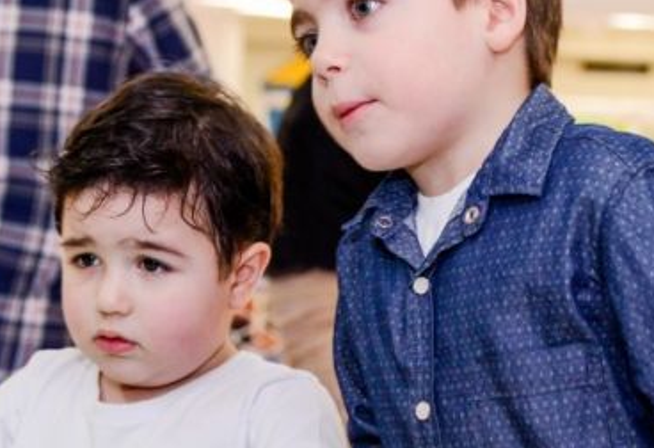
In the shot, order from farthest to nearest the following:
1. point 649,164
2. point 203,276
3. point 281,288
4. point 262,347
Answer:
point 262,347
point 281,288
point 203,276
point 649,164

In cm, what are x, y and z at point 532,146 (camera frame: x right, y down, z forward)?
(13, -5, 89)

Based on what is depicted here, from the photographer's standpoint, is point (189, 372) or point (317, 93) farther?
point (189, 372)

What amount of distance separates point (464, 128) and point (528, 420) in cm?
20

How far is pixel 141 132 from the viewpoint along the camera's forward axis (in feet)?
3.41

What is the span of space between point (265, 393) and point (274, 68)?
3.78 m

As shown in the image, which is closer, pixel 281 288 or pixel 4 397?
pixel 4 397

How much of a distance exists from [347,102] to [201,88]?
261 millimetres

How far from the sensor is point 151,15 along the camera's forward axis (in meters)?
1.73

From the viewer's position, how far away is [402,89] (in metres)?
0.87

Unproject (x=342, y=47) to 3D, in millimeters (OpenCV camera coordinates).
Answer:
(9, -110, 870)

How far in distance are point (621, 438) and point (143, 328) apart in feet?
1.18

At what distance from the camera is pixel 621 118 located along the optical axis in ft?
14.9

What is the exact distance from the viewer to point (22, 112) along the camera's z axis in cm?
171

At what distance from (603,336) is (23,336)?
40.2 inches

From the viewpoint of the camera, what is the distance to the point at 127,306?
1.00m

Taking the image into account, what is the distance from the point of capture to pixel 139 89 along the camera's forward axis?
1.09 metres

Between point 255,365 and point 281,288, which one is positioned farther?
point 281,288

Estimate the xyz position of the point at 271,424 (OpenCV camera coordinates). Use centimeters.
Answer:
(-4, 14, 101)

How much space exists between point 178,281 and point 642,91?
12.4ft

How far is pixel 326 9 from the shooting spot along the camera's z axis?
2.91ft

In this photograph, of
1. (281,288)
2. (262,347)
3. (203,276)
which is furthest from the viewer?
(262,347)

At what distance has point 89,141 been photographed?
3.42 feet
